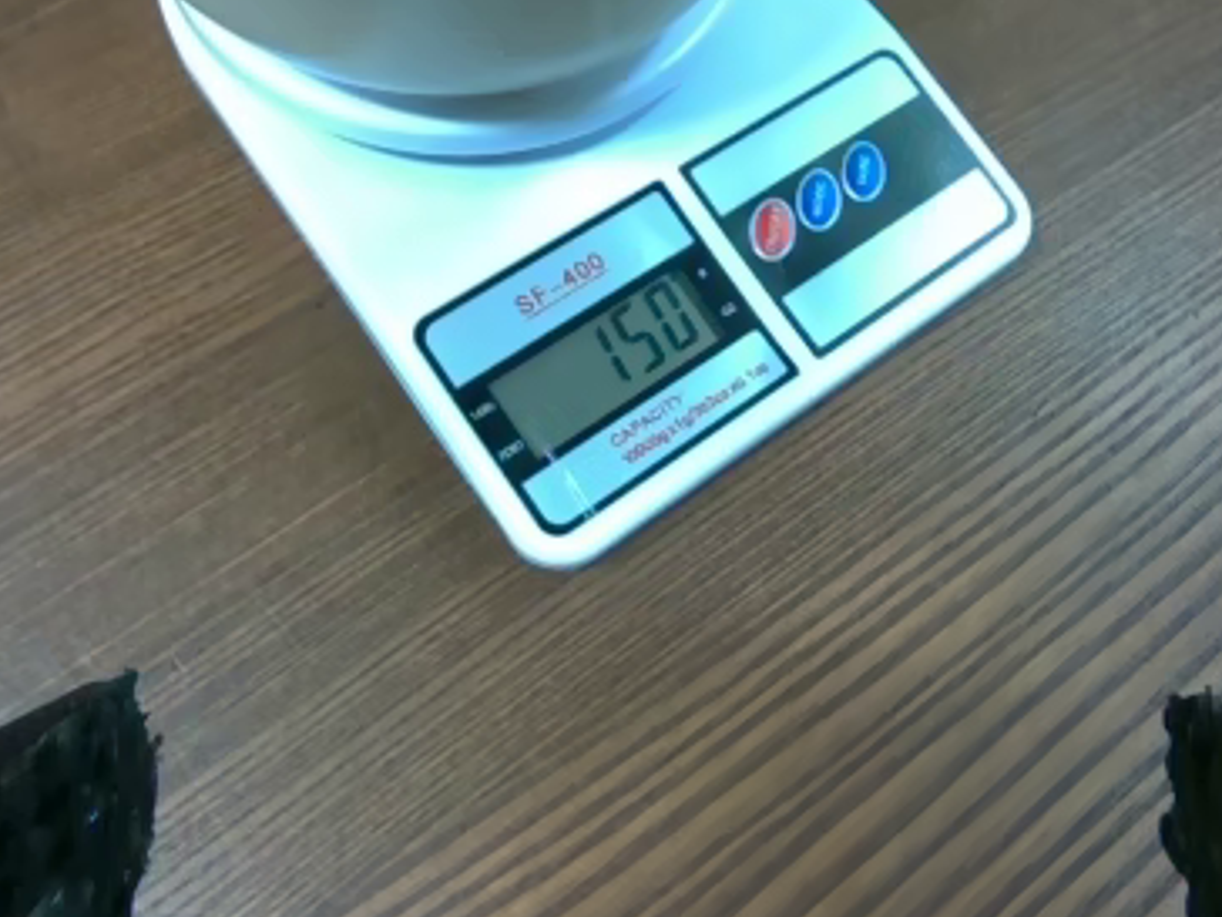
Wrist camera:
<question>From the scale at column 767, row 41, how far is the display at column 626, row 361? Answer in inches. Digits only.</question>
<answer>3.6</answer>
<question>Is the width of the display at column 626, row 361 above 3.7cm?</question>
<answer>no</answer>
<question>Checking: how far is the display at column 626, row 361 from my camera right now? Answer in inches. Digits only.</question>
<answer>9.5</answer>
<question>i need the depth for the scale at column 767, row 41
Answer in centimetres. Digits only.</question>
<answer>27.1</answer>
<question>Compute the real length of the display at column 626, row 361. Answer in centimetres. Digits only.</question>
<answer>5.1</answer>
